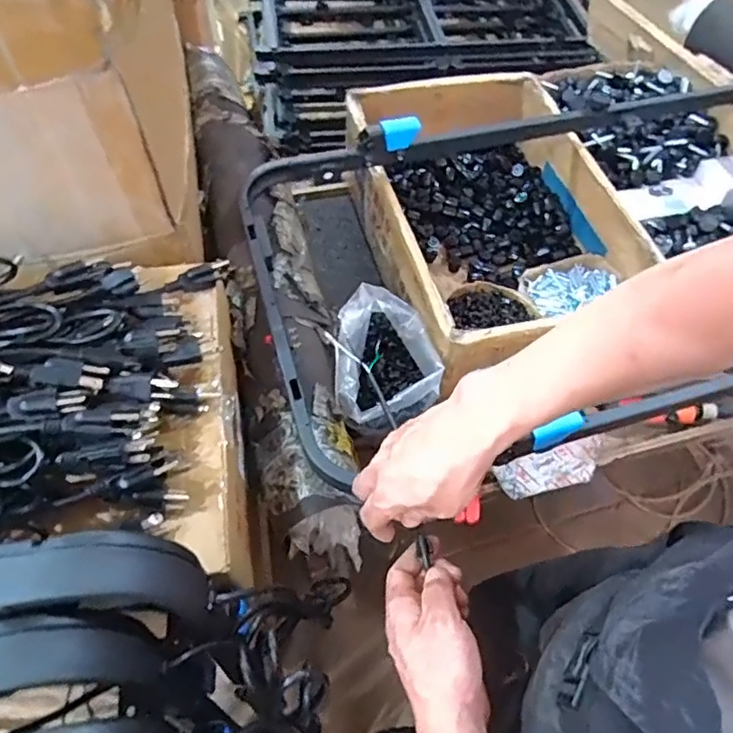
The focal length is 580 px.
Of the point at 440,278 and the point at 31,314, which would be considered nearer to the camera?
the point at 31,314

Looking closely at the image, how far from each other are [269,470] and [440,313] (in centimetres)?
28.1

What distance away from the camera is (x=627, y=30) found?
120.1 centimetres

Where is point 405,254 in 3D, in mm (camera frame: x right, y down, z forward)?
(54, -154, 797)

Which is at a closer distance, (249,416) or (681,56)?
(249,416)

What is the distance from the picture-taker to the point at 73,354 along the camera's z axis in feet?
1.653

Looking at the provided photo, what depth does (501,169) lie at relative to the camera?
3.441 ft

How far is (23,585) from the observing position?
0.352 m

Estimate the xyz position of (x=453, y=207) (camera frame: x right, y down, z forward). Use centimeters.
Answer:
(15.3, -27.9, 101.6)

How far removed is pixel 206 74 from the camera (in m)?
0.958

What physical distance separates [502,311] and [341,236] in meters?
0.339

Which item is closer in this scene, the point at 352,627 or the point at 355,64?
the point at 352,627

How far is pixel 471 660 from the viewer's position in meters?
0.438

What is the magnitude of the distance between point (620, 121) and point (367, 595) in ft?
3.542

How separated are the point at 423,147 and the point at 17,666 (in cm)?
76.7

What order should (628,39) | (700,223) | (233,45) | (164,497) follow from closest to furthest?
1. (164,497)
2. (700,223)
3. (628,39)
4. (233,45)

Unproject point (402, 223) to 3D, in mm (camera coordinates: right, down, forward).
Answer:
(49, -195, 794)

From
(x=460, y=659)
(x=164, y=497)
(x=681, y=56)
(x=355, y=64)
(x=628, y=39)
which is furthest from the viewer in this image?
(x=355, y=64)

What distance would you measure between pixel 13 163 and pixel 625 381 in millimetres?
546

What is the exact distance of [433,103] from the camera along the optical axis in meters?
1.008

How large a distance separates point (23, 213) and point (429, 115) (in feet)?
2.306

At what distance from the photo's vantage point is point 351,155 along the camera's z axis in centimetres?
81.5

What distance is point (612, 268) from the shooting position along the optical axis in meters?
0.884
